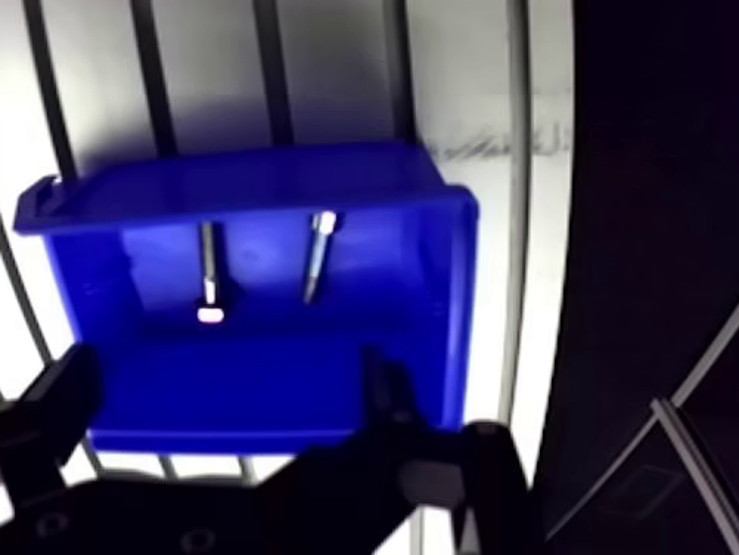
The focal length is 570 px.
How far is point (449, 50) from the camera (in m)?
0.207
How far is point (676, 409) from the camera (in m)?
1.445
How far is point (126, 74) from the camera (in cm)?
21.3
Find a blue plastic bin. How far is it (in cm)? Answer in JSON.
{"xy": [242, 385], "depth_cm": 23.7}
